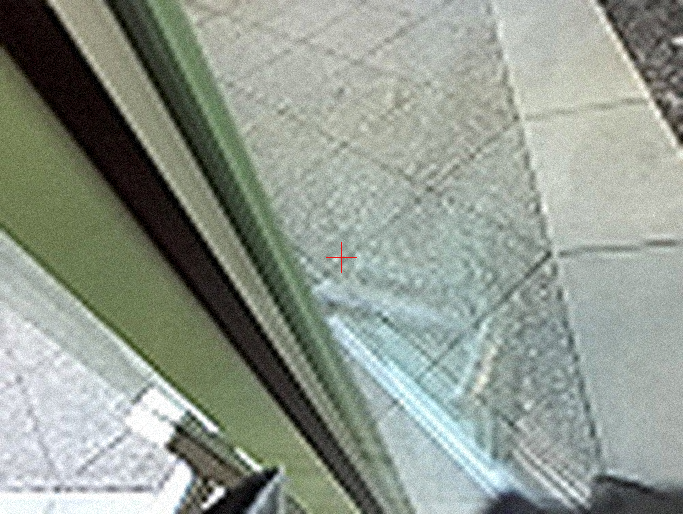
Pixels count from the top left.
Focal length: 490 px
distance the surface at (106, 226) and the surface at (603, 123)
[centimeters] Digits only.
154
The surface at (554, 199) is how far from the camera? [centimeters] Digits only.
132
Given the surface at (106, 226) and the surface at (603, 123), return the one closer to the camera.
surface at (106, 226)
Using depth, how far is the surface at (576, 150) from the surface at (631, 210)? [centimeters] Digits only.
23
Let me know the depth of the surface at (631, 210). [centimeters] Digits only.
131
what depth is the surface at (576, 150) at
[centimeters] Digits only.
137
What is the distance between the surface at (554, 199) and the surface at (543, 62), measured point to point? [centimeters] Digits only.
58
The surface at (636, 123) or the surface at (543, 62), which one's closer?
surface at (636, 123)
